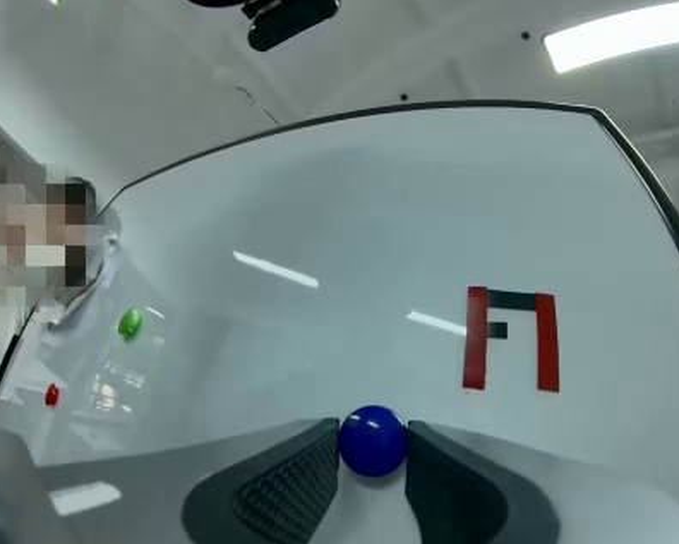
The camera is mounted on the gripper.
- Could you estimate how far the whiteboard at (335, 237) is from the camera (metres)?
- The whiteboard at (335, 237) sits about 0.199 m away.
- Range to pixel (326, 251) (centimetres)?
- It's 19.2 cm away.
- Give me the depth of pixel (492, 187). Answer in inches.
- Somewhere near 7.1 in.
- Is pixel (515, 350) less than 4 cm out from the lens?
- No.
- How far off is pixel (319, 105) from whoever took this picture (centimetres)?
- About 237.8 cm from the camera.
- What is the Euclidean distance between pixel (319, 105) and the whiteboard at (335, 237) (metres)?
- Close to 2.727 m.
